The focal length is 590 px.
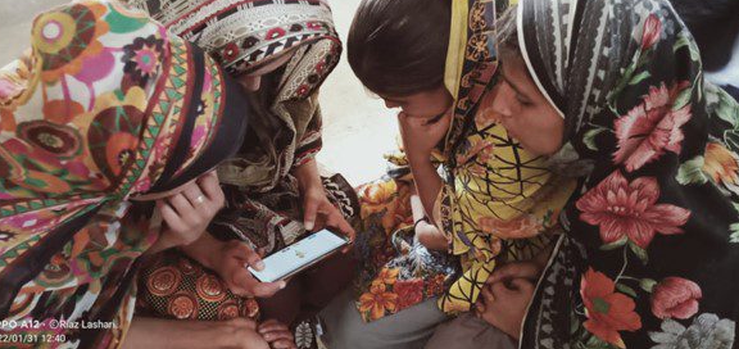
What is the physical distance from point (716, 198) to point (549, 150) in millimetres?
223

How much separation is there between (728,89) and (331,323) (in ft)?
2.98

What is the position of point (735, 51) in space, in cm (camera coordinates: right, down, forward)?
(72, -24, 116)

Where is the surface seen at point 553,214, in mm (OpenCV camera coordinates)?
(320, 70, 1022)

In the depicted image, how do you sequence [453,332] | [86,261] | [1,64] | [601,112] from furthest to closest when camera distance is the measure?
[1,64]
[453,332]
[86,261]
[601,112]

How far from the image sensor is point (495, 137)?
0.98 metres

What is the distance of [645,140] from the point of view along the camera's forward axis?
2.50 ft

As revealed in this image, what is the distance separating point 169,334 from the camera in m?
1.00

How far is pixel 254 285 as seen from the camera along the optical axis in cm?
107

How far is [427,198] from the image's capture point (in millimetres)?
1216

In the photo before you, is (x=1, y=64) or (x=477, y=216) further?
(x=1, y=64)

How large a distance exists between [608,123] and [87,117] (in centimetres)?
67

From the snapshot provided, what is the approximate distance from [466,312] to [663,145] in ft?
1.71

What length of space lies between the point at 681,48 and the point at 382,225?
0.75 m

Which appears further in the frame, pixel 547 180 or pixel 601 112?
pixel 547 180

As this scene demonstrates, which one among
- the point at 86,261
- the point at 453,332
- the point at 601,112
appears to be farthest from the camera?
the point at 453,332

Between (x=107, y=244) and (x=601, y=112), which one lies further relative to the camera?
(x=107, y=244)

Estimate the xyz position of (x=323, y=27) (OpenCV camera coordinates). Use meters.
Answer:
(-0.08, -0.26, 1.05)

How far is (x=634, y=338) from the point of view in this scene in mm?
837

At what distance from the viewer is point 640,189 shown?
765 millimetres

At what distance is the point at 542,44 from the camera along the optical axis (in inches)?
30.8

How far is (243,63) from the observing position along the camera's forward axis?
991 millimetres

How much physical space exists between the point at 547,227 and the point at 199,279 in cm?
63
